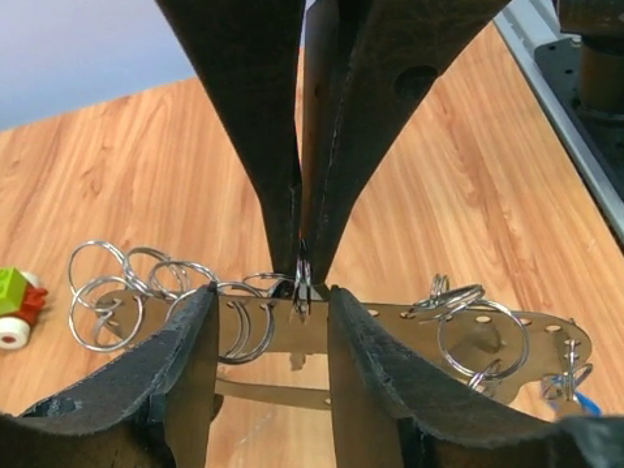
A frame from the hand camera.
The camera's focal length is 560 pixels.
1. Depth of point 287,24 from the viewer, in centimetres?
I'd estimate 8.1 cm.
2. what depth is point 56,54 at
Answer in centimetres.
About 71.0 cm.
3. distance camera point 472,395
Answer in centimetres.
It's roughly 8.3 cm from the lens.
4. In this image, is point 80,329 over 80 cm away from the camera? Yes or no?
No
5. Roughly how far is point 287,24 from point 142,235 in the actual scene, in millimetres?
441 mm
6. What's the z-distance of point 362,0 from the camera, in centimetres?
Looks like 8.5 cm.
